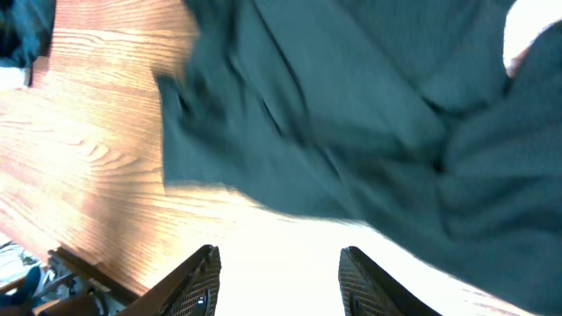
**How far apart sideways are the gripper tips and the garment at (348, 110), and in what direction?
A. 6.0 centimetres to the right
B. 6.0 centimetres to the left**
A. 6.0 centimetres to the right

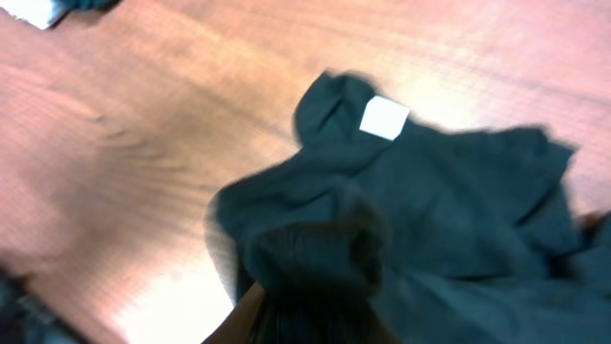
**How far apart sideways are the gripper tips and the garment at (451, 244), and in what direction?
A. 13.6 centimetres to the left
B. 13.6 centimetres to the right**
B. 13.6 centimetres to the right

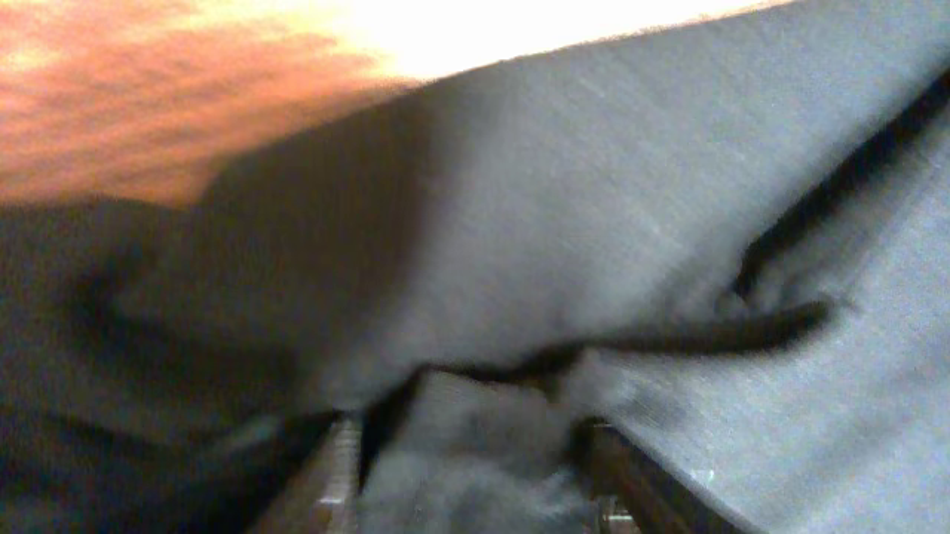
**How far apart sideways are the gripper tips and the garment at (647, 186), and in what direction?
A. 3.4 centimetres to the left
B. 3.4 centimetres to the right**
B. 3.4 centimetres to the right

